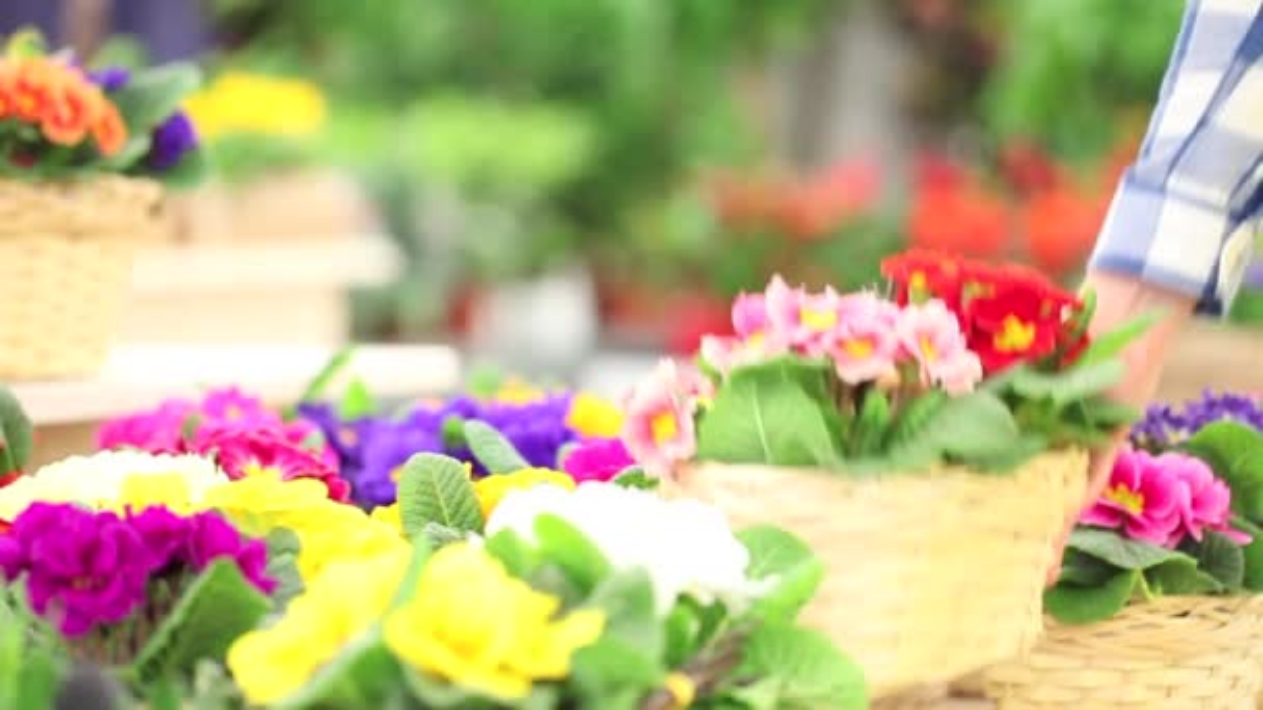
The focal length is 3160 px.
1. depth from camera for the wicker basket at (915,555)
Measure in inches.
61.5 inches
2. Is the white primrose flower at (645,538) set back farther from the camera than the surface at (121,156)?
No
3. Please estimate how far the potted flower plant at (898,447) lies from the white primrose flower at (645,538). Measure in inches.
5.5 inches
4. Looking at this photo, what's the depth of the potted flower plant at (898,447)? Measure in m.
1.562 metres
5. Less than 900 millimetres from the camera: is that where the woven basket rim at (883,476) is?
No
